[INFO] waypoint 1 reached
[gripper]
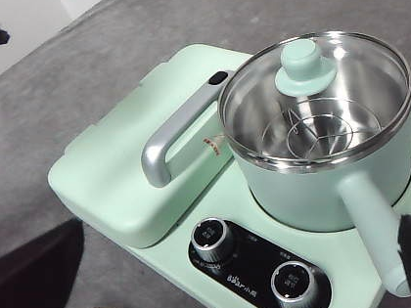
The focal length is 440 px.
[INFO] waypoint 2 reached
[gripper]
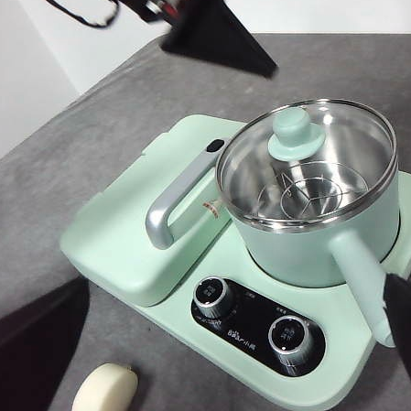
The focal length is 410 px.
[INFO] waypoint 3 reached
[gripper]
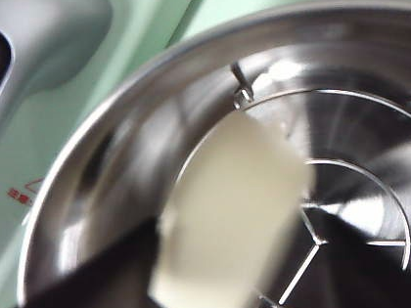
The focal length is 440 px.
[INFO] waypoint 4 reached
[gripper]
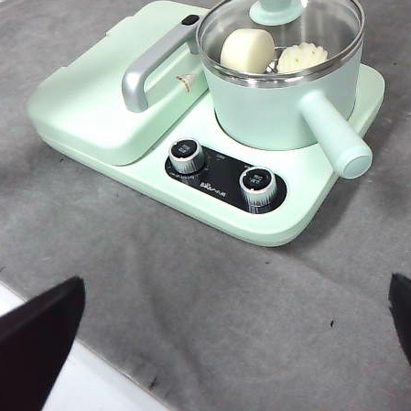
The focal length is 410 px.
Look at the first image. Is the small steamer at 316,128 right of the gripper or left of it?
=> right
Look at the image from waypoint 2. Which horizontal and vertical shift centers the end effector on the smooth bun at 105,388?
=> left by 4.7 inches, then down by 9.1 inches
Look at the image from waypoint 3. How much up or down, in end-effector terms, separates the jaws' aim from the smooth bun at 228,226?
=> up by 0.3 inches
